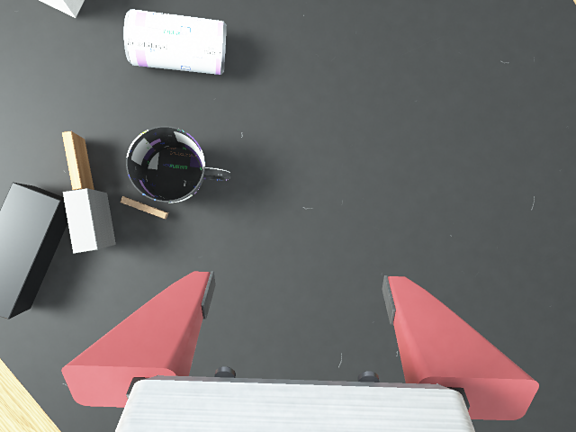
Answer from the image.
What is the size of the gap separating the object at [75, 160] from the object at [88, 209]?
0.2 inches
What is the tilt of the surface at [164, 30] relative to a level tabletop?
2 deg
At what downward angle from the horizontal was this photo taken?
80 deg
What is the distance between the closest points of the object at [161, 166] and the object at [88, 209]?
1.9 inches
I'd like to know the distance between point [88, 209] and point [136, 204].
3.1 inches
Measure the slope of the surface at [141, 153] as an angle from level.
87 deg
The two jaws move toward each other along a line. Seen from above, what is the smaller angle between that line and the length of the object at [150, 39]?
2 deg
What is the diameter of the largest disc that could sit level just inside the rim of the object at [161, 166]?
3.2 inches
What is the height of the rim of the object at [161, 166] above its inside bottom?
3.9 inches
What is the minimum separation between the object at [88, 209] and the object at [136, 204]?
0.7 inches
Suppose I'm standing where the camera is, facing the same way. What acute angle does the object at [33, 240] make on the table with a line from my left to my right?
68 deg
